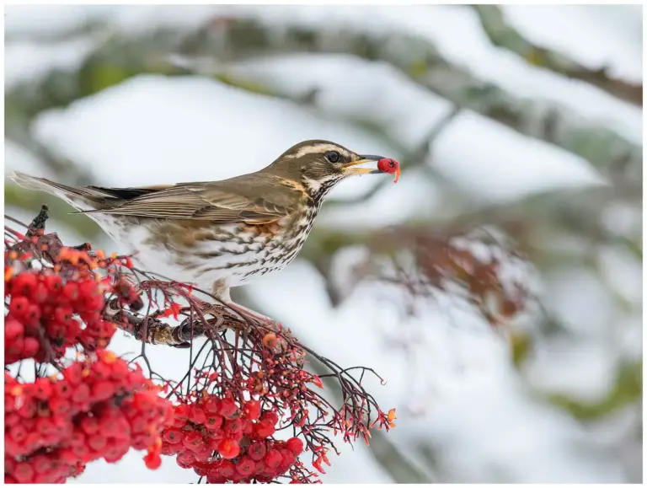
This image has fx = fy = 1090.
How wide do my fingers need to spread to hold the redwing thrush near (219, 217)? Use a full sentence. The physical width of the redwing thrush near (219, 217) comes out to 7.5 cm.
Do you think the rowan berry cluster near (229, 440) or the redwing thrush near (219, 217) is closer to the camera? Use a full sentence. Weighing the rowan berry cluster near (229, 440) against the redwing thrush near (219, 217) for camera distance, the nearer is the rowan berry cluster.
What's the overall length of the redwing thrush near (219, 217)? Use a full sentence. From one end to the other, the redwing thrush near (219, 217) is roughly 20.8 cm.
